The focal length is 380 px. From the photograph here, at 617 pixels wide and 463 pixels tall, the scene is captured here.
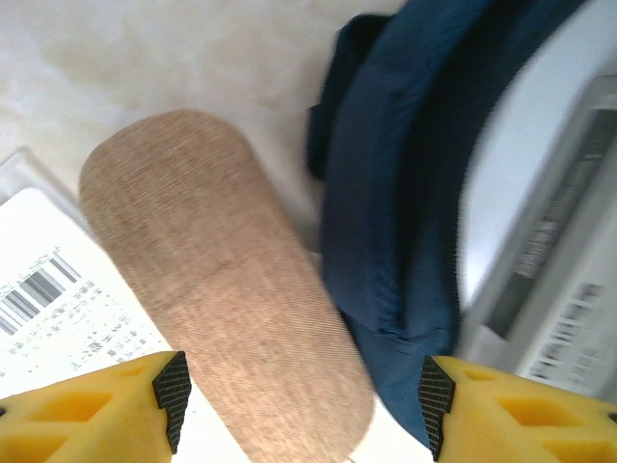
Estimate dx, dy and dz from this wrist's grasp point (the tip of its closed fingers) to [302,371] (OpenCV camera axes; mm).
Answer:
(-1, 18, 52)

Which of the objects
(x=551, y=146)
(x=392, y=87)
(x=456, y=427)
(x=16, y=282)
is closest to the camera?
(x=456, y=427)

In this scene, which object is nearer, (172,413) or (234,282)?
(172,413)

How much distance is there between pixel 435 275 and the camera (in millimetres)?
120

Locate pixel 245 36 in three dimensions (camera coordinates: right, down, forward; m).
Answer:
(-0.023, -0.080, 0.153)

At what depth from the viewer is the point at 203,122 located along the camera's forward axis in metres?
0.119

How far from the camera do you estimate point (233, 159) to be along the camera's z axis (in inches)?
4.87

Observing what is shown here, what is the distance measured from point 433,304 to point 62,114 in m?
0.148

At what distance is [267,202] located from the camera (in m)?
0.129

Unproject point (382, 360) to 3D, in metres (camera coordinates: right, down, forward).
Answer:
(0.031, 0.049, 0.148)

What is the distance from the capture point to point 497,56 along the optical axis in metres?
0.119

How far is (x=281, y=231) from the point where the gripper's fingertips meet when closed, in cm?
5.3

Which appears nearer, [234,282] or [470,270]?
[234,282]

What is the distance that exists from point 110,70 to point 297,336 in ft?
0.397

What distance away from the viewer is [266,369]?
0.456 ft

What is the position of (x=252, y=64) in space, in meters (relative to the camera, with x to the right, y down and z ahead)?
(-0.021, -0.070, 0.155)

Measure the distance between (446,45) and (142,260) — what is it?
11.2 cm

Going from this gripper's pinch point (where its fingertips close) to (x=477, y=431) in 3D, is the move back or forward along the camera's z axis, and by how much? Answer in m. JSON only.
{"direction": "back", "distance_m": 0.028}

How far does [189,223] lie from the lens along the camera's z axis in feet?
0.394

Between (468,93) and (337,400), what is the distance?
12.2 centimetres

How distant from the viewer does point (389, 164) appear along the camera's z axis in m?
0.113

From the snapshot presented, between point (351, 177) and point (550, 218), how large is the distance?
0.091 m

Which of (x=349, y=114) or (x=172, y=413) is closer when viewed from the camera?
(x=172, y=413)

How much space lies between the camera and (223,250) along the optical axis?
0.409ft

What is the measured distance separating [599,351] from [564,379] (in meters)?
0.018

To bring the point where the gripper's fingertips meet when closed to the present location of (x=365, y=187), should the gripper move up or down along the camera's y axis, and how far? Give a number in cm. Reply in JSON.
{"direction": "up", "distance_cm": 4.9}

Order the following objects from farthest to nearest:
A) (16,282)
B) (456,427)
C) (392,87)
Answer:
(16,282), (392,87), (456,427)
